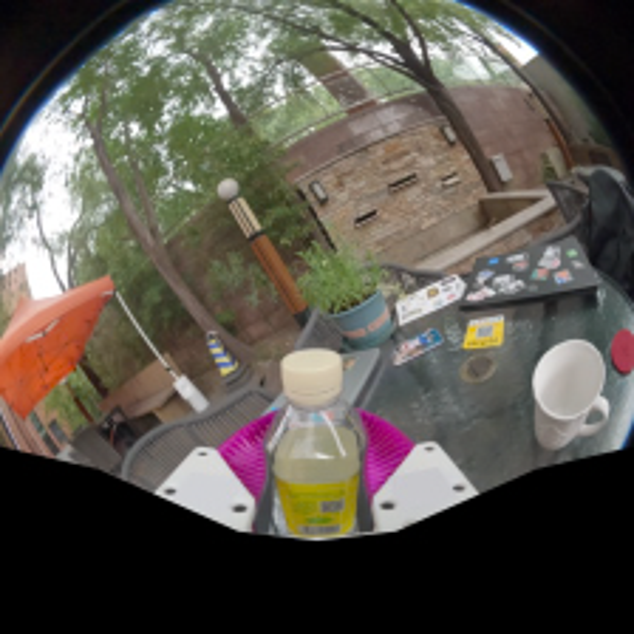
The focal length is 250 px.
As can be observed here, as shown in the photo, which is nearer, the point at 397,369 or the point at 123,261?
the point at 397,369

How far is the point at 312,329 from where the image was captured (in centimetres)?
103.9

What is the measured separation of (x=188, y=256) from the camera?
118.31 inches

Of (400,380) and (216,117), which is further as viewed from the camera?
(216,117)

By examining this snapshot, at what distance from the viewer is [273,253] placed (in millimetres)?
2551

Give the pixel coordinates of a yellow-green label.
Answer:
(318, 496)

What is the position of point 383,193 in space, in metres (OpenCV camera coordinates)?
(0.830, -1.556, 2.816)

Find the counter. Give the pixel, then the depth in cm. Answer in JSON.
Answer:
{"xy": [425, 397], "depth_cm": 35.0}

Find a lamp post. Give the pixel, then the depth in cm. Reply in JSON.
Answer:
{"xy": [250, 233], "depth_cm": 244.7}

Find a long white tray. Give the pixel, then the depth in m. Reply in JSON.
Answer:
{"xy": [431, 295], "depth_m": 0.660}

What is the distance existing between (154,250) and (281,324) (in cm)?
204.7

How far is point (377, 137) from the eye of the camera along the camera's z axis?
2518 millimetres

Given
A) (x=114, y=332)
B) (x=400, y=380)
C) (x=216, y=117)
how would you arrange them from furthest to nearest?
(x=114, y=332), (x=216, y=117), (x=400, y=380)

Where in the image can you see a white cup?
(570, 386)

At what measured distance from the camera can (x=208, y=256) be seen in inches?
117.61

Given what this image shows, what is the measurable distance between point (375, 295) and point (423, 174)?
297.3cm

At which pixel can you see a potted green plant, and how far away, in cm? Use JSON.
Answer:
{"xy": [346, 284], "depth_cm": 60.1}

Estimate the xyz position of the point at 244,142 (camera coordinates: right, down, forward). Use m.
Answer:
(-0.954, -2.234, 2.510)

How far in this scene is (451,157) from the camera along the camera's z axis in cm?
243.6

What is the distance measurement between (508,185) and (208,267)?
170.65 inches

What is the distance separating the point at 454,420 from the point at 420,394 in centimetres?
9.2

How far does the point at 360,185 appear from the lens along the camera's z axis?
2814mm

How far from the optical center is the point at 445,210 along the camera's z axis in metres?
2.762
